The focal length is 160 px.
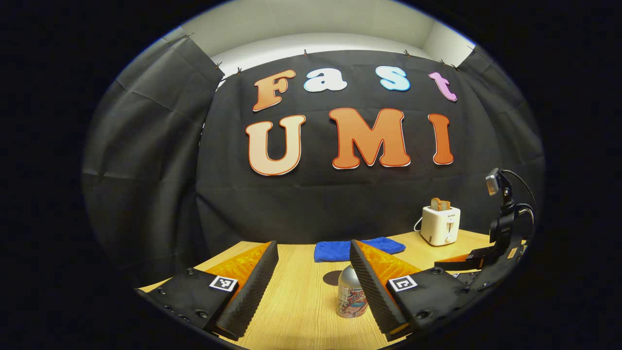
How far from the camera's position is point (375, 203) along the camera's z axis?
0.621 m

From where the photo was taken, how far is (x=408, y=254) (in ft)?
1.355

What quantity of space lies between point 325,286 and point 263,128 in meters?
0.782

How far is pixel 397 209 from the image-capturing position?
2.027ft

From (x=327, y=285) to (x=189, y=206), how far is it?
0.730 metres

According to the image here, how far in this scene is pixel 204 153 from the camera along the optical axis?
726 millimetres

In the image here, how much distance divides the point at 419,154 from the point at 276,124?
720 millimetres

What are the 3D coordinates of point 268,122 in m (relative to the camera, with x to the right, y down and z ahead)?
(-0.212, -0.317, 0.721)

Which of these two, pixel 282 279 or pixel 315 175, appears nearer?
pixel 282 279

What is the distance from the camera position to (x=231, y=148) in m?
0.728

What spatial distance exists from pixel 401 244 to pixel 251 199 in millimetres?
686

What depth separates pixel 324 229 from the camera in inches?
25.37

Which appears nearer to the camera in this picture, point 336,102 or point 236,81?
point 336,102

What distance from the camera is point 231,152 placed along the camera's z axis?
72.3cm

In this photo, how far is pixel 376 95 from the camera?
0.634m

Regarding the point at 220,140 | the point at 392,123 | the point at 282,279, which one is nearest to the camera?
the point at 282,279

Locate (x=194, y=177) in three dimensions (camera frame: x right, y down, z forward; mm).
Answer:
(-627, -2, 668)
